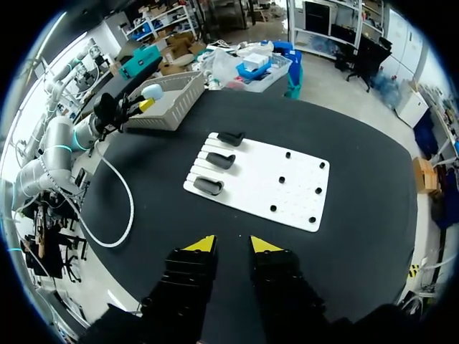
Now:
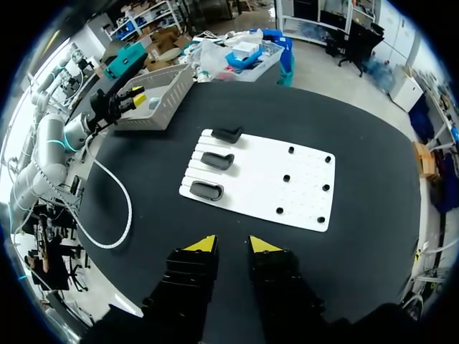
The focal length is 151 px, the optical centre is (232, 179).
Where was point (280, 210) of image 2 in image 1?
[274, 207]
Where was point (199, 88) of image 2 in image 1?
[209, 95]
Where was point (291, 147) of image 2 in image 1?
[288, 153]
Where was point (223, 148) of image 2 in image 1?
[226, 150]
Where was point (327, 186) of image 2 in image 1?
[319, 189]
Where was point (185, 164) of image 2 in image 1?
[191, 162]
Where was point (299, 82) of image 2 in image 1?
[306, 95]
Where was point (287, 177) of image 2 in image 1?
[283, 179]
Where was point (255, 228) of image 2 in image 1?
[250, 224]
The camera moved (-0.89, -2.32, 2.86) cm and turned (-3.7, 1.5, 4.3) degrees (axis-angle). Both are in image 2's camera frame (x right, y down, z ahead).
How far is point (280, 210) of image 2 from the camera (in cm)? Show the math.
Same point in image 1: (274, 207)
Lens distortion: small
Without the rotation = (274, 207) rotated by (3.7, -1.5, -4.3) degrees = (271, 194)
Shift in y = 194 - 210 = -16 px
Pixels from centre = 194 - 179 = 15 px
Depth = (focal length * move down - pixels from centre * move ahead) / shift = (151 * (-2.32) - 15 * 2.86) / (-16) = (-350.32 - 42.9) / (-16) = -393.22 / (-16) = 24.6 cm
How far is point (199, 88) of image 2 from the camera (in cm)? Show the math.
Same point in image 1: (209, 95)
Lens distortion: too large to triangulate
Depth ≈ 41.3 cm
